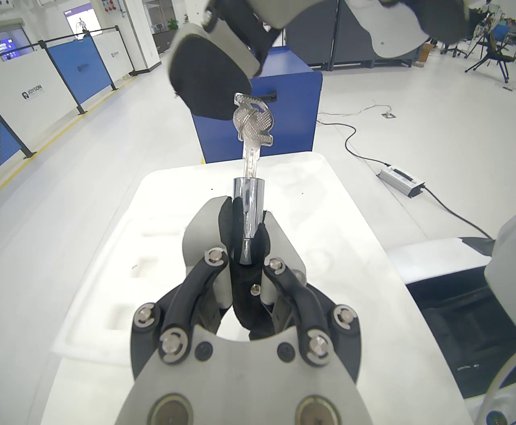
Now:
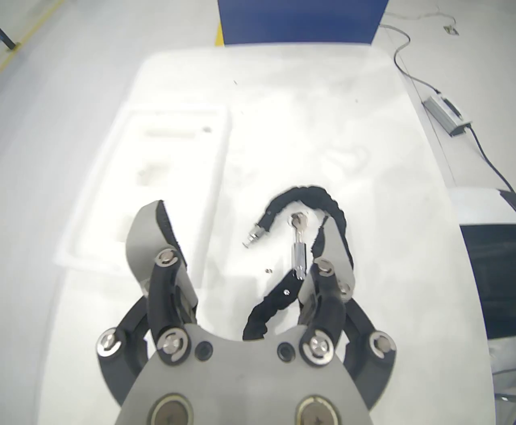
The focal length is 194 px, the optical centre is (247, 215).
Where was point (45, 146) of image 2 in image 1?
[47, 240]
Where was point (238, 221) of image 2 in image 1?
hidden
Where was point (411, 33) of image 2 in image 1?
[356, 124]
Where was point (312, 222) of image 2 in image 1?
hidden
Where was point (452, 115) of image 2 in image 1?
[405, 181]
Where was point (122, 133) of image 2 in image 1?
[122, 235]
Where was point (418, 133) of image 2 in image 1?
[353, 211]
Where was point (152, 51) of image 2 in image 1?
[152, 159]
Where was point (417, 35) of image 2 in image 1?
[361, 125]
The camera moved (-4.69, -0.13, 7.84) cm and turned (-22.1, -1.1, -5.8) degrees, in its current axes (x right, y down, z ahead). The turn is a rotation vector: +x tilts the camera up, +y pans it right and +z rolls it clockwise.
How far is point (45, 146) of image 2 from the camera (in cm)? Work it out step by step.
In image 1: (47, 240)
Lens distortion: too large to triangulate
Estimated depth ≈ 122.0 cm
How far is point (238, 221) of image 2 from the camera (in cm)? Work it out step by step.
In image 1: hidden, so can't triangulate
Estimated depth ≈ 29.6 cm
